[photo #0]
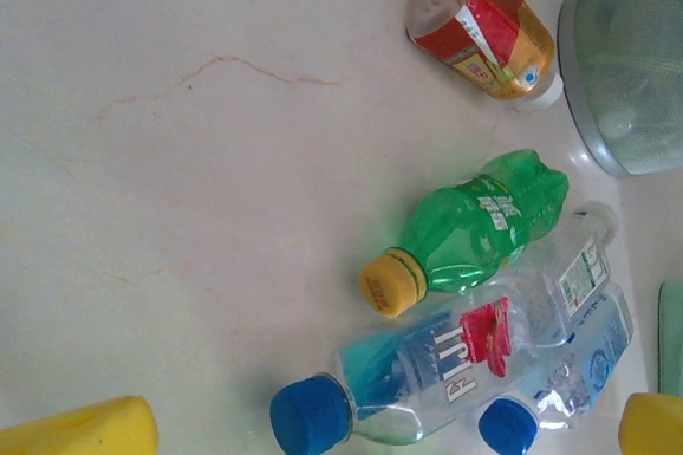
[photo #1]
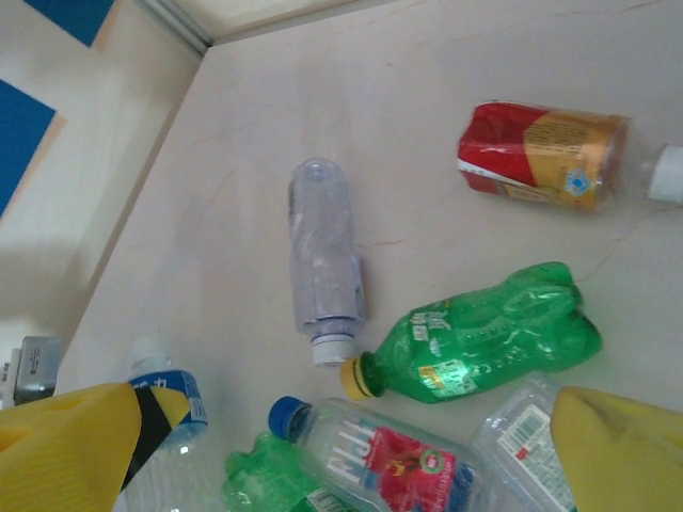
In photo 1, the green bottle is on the right.
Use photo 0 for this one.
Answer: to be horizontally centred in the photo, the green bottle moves left.
